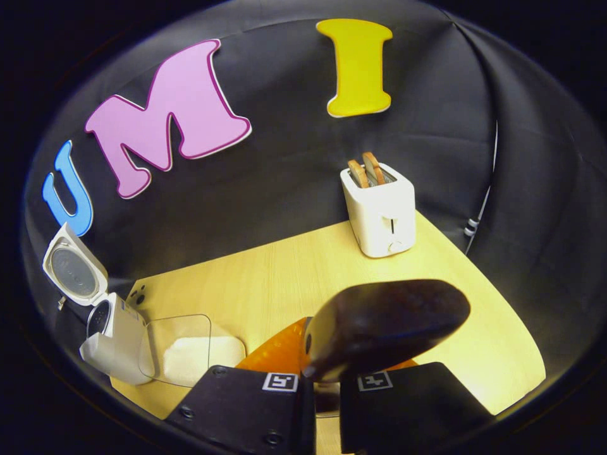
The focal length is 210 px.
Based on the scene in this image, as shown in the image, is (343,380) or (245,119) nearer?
(343,380)

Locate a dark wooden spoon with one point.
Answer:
(387, 326)

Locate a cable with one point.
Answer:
[494,156]

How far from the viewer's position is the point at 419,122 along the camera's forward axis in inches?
14.89

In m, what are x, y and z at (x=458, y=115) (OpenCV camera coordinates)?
(0.390, -0.336, 0.331)

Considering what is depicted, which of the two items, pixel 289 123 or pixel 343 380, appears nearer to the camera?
pixel 343 380

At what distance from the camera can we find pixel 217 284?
509mm

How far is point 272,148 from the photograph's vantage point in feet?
1.30

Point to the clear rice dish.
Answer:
[191, 354]

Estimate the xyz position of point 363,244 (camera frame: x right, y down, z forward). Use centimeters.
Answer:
(12.7, 4.0, 41.7)

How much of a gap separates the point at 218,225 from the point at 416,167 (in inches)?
22.07

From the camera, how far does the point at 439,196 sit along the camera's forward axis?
1.630 feet

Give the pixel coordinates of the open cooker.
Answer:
(115, 341)

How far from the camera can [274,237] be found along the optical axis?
59.6 centimetres

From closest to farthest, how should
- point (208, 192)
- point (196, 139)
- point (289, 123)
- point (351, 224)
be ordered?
point (196, 139), point (289, 123), point (208, 192), point (351, 224)

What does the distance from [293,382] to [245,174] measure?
1.436 feet

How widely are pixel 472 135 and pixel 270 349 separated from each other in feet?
2.13

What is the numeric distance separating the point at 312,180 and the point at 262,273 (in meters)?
0.29

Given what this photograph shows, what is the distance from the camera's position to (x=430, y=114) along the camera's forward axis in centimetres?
35.4

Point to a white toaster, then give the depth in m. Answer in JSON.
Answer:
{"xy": [380, 208], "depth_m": 0.342}

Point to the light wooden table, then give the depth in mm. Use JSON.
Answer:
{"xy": [267, 272], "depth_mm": 500}

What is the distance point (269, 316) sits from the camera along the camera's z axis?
375mm

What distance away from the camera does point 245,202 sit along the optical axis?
1.594 feet
